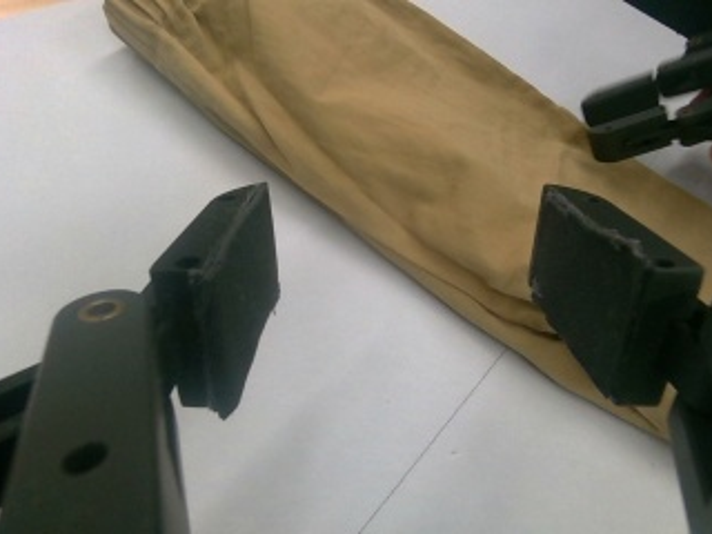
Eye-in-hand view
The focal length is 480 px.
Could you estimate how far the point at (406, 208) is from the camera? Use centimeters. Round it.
22 cm
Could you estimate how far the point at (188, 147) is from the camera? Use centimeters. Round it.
23 cm
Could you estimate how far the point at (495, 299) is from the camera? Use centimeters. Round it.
21 cm
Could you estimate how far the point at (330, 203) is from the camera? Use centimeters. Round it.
22 cm
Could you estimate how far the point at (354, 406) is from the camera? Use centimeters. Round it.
18 cm
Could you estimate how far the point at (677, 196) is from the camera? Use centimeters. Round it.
27 cm
